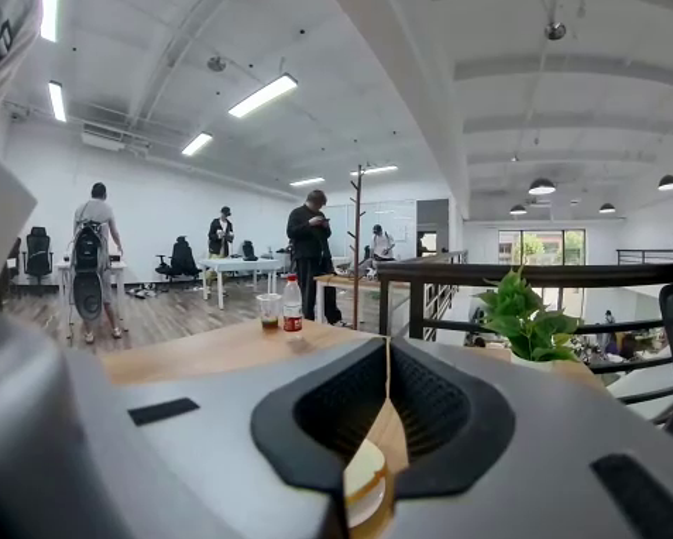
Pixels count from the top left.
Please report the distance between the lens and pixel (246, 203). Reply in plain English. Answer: Pixel (246, 203) has a depth from the camera of 663.7 cm.
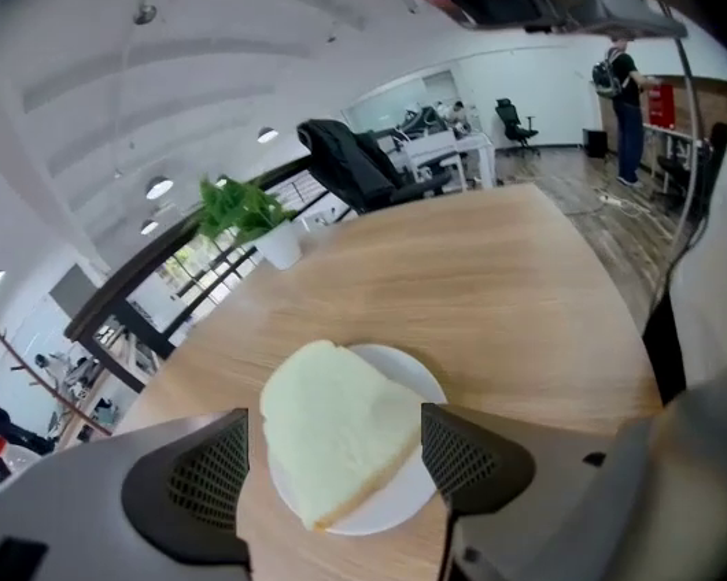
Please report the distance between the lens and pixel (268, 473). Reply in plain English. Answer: Pixel (268, 473) has a depth from the camera of 13.7 cm.
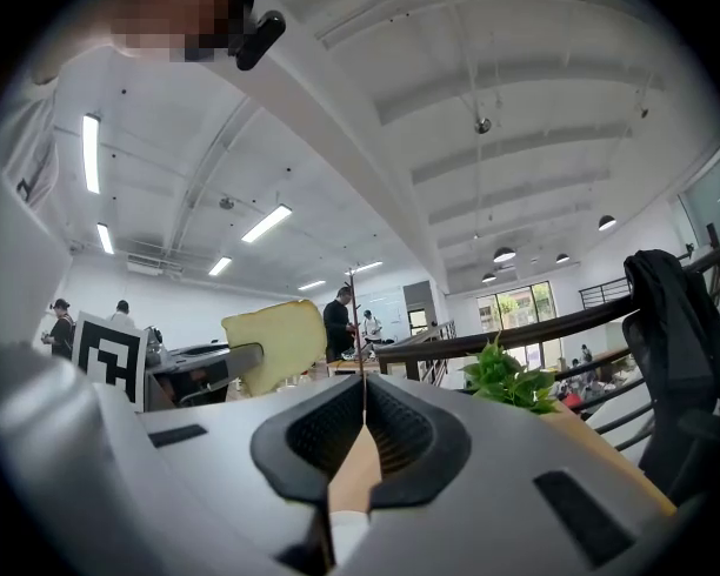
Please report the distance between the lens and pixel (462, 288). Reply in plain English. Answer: Pixel (462, 288) has a depth from the camera of 680.6 cm.
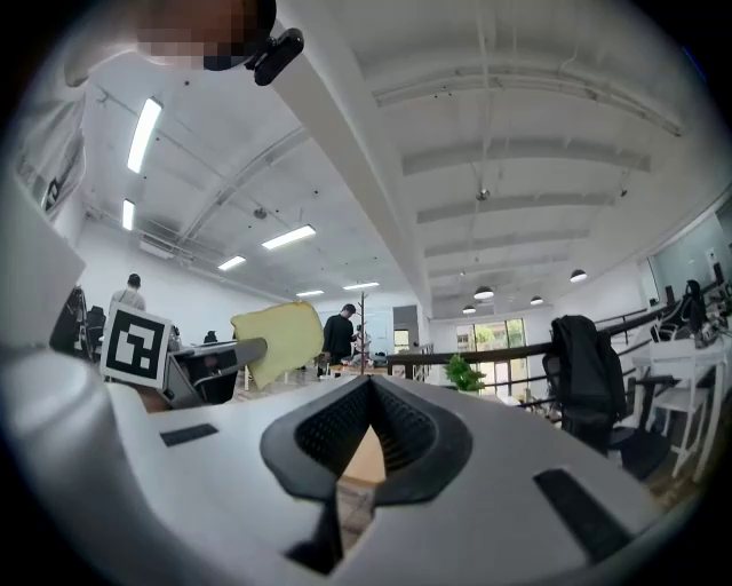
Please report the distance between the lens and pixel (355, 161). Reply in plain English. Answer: Pixel (355, 161) has a depth from the camera of 95.2 cm.
